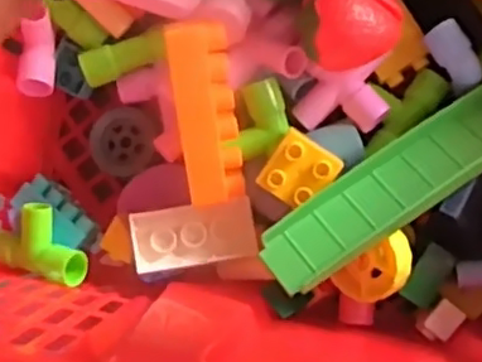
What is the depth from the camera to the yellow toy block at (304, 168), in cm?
38.0
